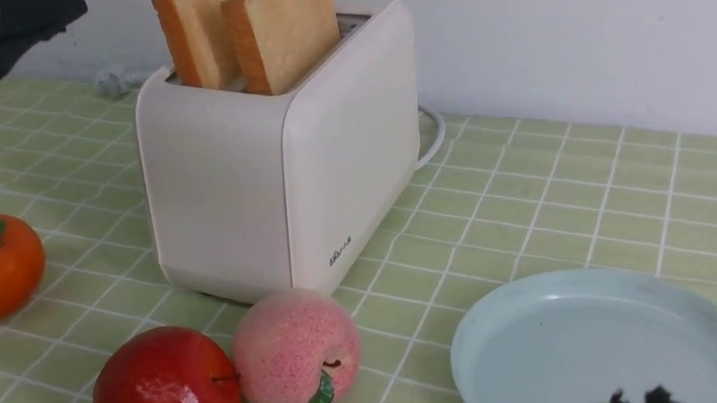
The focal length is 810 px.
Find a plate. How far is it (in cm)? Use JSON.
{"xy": [575, 335], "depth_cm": 53.9}
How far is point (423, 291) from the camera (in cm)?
59.7
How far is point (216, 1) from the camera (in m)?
0.492
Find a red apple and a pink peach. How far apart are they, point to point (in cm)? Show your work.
Red apple: pixel (166, 390), depth ≈ 43.9 cm
Pink peach: pixel (297, 332), depth ≈ 46.6 cm
Offset across the image ≈ 7.6 cm
Depth offset = 46.6 − 43.9 = 2.7 cm
Distance = √(offset across the image² + depth offset²) = √(7.6² + 2.7²) = 8.1 cm
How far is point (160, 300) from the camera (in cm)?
61.7
